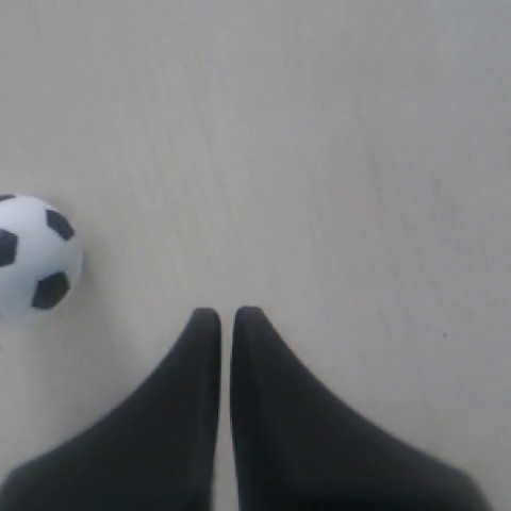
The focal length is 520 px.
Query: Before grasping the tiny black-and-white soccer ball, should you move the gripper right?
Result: no
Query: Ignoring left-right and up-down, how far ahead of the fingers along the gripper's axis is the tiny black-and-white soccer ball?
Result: about 17 mm
